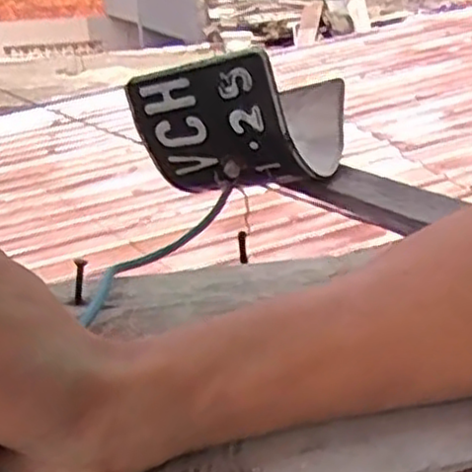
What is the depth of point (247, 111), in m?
0.522
